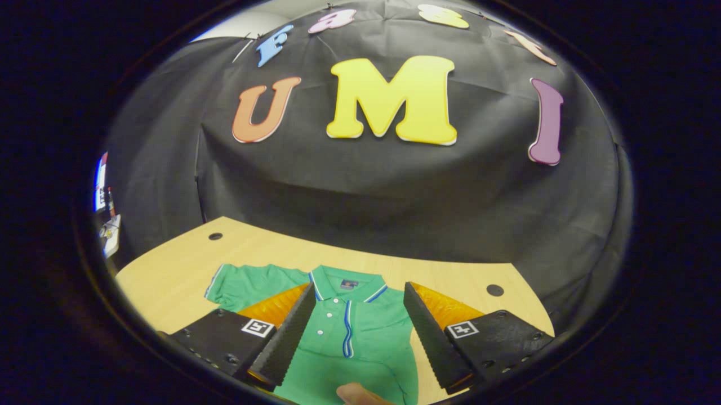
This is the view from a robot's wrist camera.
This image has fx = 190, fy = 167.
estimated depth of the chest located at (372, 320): 26.5 cm
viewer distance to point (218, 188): 65.9 cm
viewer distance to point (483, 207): 40.3 cm
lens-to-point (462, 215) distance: 43.3 cm
